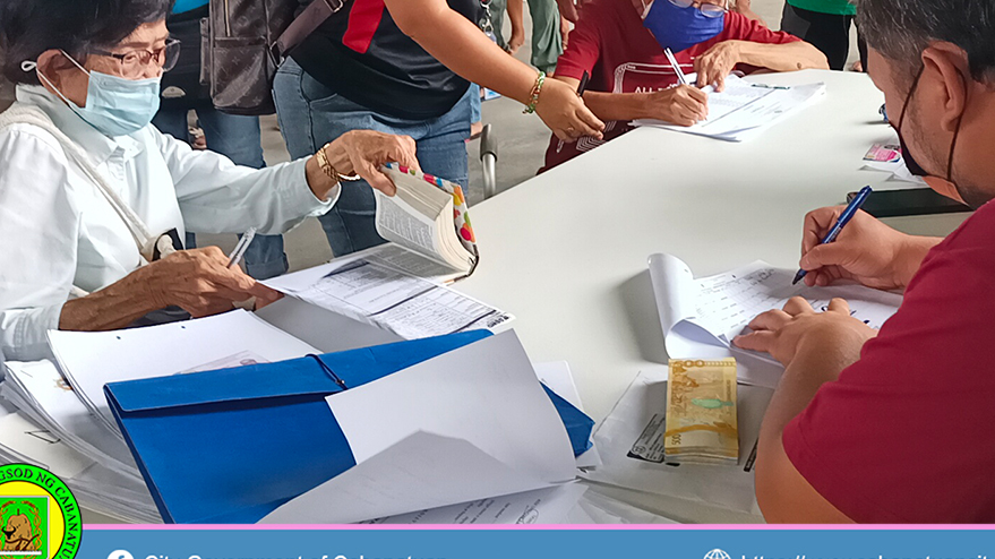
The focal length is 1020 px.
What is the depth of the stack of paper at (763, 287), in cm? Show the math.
Opposite edges: (648, 258), (891, 316)
True size ~ 32.4 cm
Size in pixels = sqrt((891 - 648)**2 + (316 - 258)**2) = 250 px
Depth = focal length * true size / size in pixels = 1020 * 32.4 / 250 = 132.2 cm
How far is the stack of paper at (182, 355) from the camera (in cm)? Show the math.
Opposite edges: (67, 382), (319, 352)
True size ~ 28.9 cm
Size in pixels = sqrt((319 - 67)**2 + (382 - 352)**2) = 254 px
Depth = focal length * true size / size in pixels = 1020 * 28.9 / 254 = 116.1 cm
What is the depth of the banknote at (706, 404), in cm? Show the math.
Opposite edges: (701, 359), (701, 462)
True size ~ 10.8 cm
Size in pixels = 462 - 359 = 103 px
Depth = focal length * true size / size in pixels = 1020 * 10.8 / 103 = 107.0 cm
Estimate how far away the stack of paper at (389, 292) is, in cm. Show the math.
Opposite edges: (266, 283), (513, 318)
True size ~ 33.1 cm
Size in pixels = sqrt((513 - 266)**2 + (318 - 283)**2) = 249 px
Depth = focal length * true size / size in pixels = 1020 * 33.1 / 249 = 135.6 cm
